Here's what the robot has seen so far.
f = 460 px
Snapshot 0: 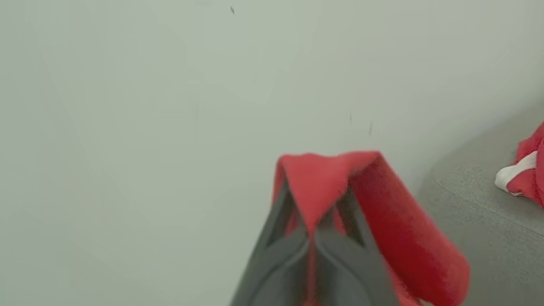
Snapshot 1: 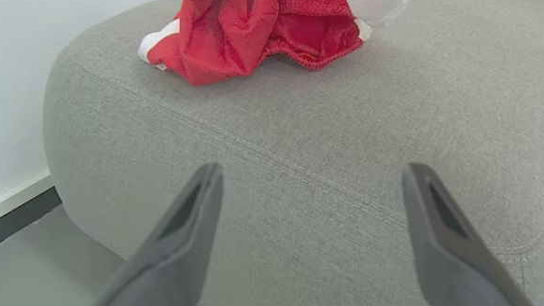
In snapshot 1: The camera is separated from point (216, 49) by 16.4in.
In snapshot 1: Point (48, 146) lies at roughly 20.4in from the camera.
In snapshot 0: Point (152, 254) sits 24.8in from the camera.
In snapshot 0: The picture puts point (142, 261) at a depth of 24.6in.
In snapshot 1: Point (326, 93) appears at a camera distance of 16.4in.
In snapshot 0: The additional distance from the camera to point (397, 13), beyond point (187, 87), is 4.8in.
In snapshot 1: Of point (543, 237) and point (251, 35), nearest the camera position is point (543, 237).
